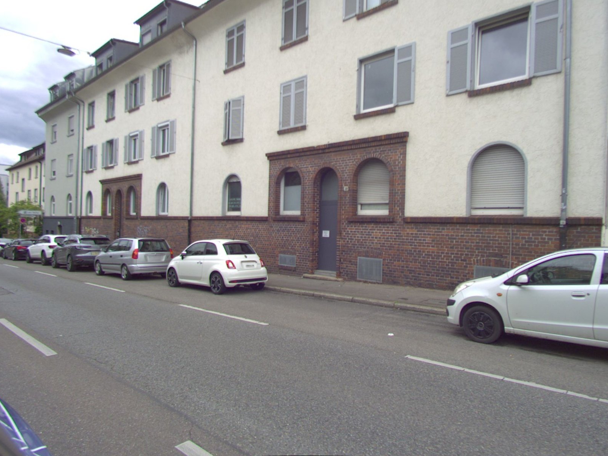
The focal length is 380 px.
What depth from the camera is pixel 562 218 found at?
8126 millimetres

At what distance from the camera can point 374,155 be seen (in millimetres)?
11384

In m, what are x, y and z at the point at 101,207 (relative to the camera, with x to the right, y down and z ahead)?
(-13.59, -1.32, 25.58)

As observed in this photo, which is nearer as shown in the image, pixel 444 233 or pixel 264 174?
pixel 444 233

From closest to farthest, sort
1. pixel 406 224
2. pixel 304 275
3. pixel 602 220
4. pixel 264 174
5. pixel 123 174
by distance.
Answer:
1. pixel 602 220
2. pixel 406 224
3. pixel 304 275
4. pixel 264 174
5. pixel 123 174

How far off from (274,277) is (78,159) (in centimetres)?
2340

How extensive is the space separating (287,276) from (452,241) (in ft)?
20.6

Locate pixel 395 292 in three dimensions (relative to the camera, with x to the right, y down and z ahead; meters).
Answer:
(2.42, 1.64, 10.02)

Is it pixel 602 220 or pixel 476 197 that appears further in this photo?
pixel 476 197

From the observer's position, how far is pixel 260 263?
1095 cm

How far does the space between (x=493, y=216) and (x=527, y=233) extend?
90cm

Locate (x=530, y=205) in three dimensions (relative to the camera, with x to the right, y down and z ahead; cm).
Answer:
(522, -51, 868)

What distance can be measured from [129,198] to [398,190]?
18125 mm

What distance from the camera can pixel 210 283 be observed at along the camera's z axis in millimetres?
10525

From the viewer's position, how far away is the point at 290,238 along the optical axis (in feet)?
45.1

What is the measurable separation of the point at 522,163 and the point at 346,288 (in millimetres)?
5401

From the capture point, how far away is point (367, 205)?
11.9 metres

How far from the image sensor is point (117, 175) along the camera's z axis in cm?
2407

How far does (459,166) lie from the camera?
9779 millimetres

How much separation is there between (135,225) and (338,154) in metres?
14.9

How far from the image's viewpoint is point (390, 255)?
36.2 ft

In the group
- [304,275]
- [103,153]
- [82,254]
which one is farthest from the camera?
[103,153]

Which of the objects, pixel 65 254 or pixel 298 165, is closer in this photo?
pixel 298 165
